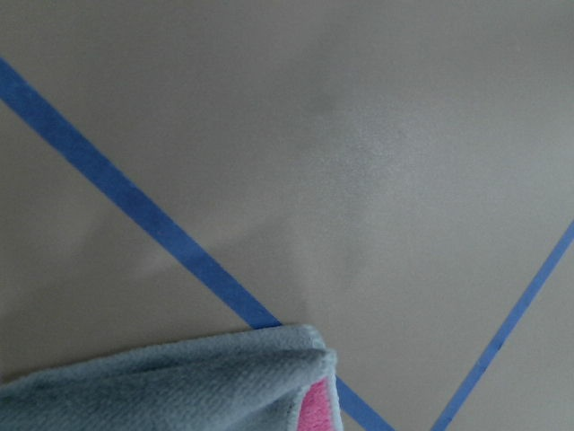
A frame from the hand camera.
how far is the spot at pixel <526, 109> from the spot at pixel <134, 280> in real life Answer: approximately 9.0 inches
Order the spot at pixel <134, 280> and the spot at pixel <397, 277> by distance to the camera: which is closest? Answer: the spot at pixel <134, 280>
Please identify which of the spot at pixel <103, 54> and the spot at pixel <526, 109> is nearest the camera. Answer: the spot at pixel <103, 54>
